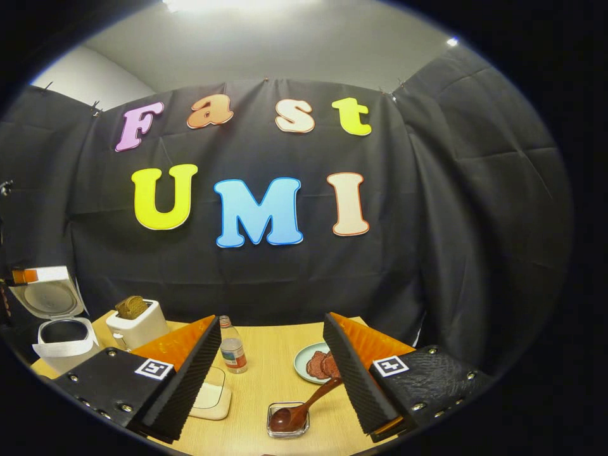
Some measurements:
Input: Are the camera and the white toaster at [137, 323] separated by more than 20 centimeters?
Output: Yep
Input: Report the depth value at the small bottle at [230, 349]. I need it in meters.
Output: ~0.395 meters
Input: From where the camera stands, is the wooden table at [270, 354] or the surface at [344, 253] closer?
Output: The wooden table at [270, 354]
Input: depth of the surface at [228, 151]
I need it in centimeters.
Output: ~78.7 centimeters
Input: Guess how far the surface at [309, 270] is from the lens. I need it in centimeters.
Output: ~81.4 centimeters
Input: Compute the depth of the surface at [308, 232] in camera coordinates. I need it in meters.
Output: ~0.827 meters
